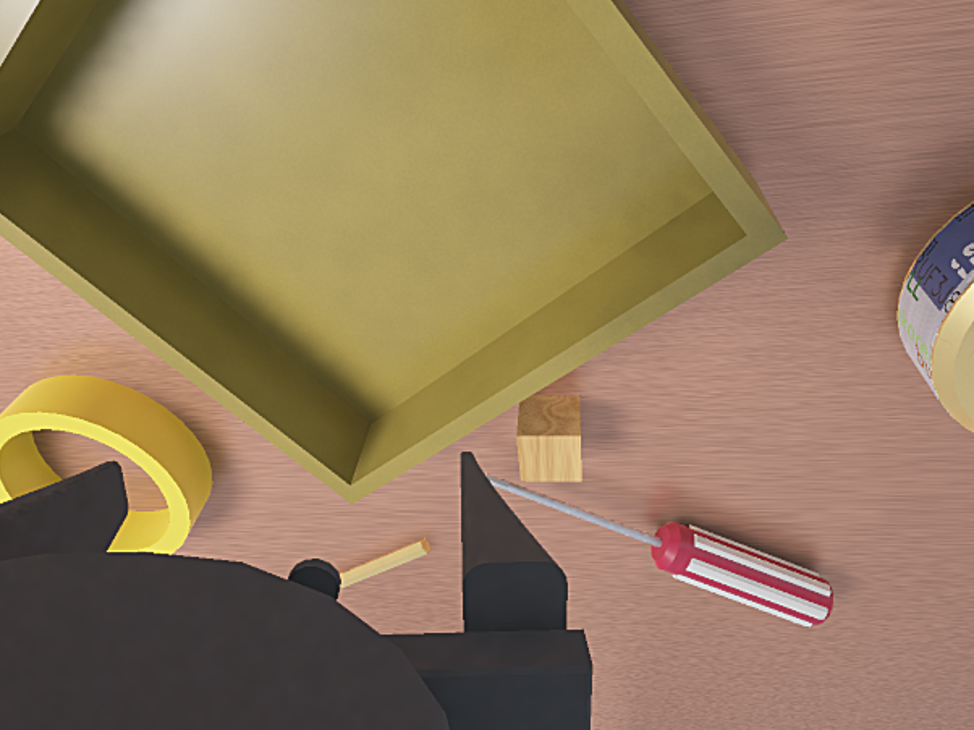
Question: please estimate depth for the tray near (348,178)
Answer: The depth of the tray is 22.5 cm.

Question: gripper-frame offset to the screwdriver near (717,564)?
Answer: For the tool tip to get to the screwdriver near (717,564), move it 13.7 cm right, 11.0 cm down and 13.0 cm forward.

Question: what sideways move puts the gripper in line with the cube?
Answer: Taken left-right from the claw, the cube is located 6.4 cm right.

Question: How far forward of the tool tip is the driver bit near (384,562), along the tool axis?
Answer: The fingertips would come level with the driver bit near (384,562) after a forward move of 17.2 cm.

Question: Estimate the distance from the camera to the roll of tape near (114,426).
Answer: Seen from the camera, the roll of tape lies at a depth of 28.0 cm.

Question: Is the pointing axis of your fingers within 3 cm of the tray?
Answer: no

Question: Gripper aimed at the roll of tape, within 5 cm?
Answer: no

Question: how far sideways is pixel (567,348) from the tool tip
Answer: The lateral offset of pixel (567,348) from the gripper fingertips is 6.4 cm right.

